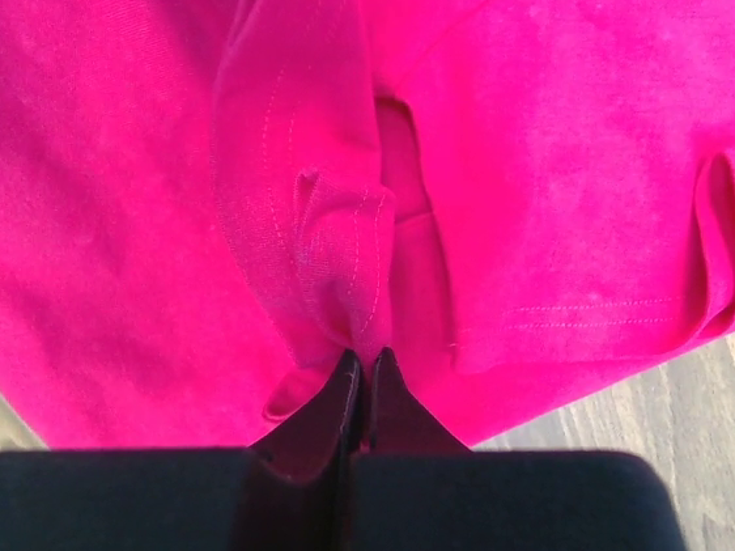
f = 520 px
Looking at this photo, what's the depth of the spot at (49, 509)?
The z-distance from the camera to the spot at (49, 509) is 1.3 inches.
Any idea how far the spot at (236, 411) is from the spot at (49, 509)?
In the real scene, the spot at (236, 411) and the spot at (49, 509) are separated by 6.8 inches, point to point.
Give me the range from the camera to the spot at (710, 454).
From the lens, the spot at (710, 454) is about 8.3 inches away.
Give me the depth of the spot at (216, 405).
The spot at (216, 405) sits 7.8 inches from the camera.
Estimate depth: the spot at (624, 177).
The camera is separated from the spot at (624, 177) by 6.9 inches.
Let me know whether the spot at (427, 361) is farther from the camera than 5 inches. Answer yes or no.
Yes
